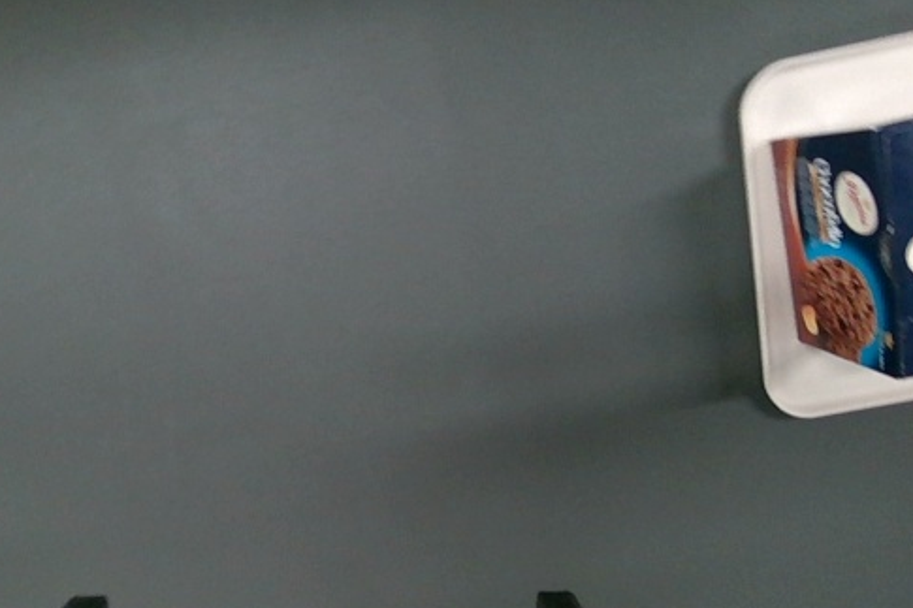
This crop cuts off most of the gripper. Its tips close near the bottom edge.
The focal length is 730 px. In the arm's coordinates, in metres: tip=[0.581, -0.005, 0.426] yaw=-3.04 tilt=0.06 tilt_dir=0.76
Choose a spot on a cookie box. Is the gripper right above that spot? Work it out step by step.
Cookie box: at (876, 264)
Where the gripper would land: (373, 333)
Gap right in the picture ~ 0.275 m
Gap up in the picture ~ 0.051 m
Picture right, in the arm's axes = (cos(yaw), sin(yaw)) = (cos(-3.04), sin(-3.04)) = (-0.995, -0.101)
Picture up, in the arm's axes = (-sin(yaw), cos(yaw)) = (0.101, -0.995)
Move = gap right * picture right + gap up * picture up = 0.275 * (-0.995, -0.101) + 0.051 * (0.101, -0.995) = (-0.268, -0.079) m
Target = tip + move = (0.581, -0.005) + (-0.268, -0.079) = (0.313, -0.084) m
Length of the move = sqrt((-0.268)**2 + (-0.079)**2) = 0.279 m
Lined up (within 0.02 m)? 0.279 >= 0.02, so no
